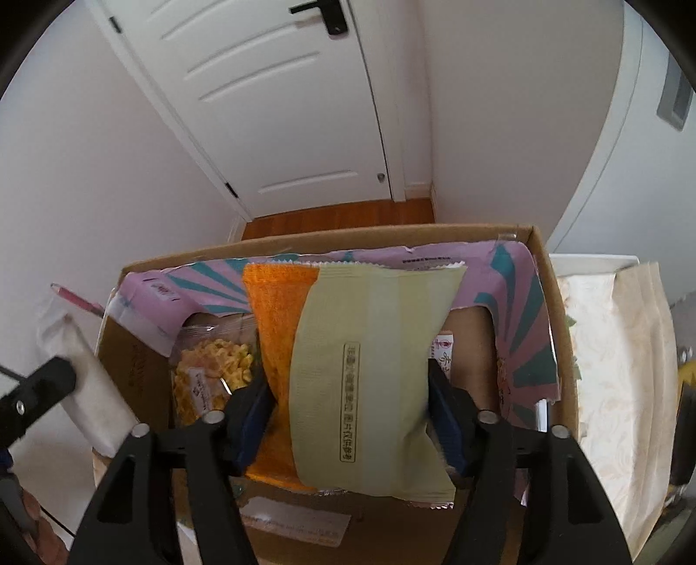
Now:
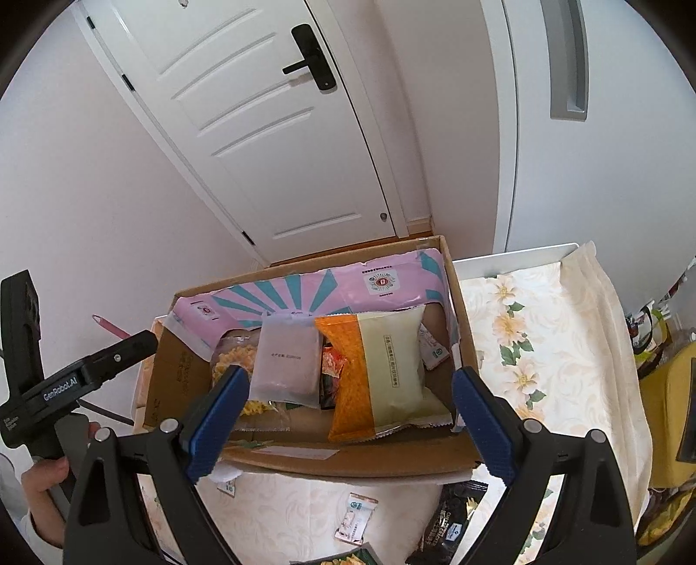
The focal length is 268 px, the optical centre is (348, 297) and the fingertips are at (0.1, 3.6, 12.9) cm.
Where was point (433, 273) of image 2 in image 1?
[500, 273]
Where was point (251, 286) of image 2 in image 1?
[220, 264]
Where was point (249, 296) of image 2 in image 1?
[217, 277]
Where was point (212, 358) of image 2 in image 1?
[173, 352]
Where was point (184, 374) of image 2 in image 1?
[138, 376]
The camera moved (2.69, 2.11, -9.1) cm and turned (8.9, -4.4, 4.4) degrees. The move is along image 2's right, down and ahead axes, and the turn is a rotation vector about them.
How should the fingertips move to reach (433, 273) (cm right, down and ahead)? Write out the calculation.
Match in image 1: (500, 273)
Lens distortion: too large to triangulate
Depth ≈ 22.6 cm
Right of the camera ≈ 7.5 cm
Down from the camera ≈ -2.1 cm
From the fingertips = (right, down, depth) - fingertips = (7.5, -2.1, 22.6) - (0.1, 3.6, 12.9) = (7.4, -5.7, 9.7) cm
Would closing now pinch that exact spot? no
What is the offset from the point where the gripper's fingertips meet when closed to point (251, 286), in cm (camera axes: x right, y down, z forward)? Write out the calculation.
Match in image 1: (220, 264)
Lens distortion: small
Corrected for the turn = (220, 264) rotated by (-8.9, 4.4, -4.4) degrees = (244, 315)
Disparity in y = 315 - 286 = 29 px
Pixels from centre = 315 - 297 = 18 px
Depth = (focal length * move down - pixels from centre * move ahead) / disparity = (268 * 2.11 - 18 * (-9.1)) / 29 = (565.48 - (-163.8)) / 29 = 729.28 / 29 = 25.1 cm
Right of the camera ≈ -9.5 cm
Down from the camera ≈ -1.0 cm
From the fingertips = (right, down, depth) - fingertips = (-9.5, -1.0, 25.1) - (0.1, 3.6, 12.9) = (-9.6, -4.6, 12.2) cm
Would closing now pinch that exact spot? no
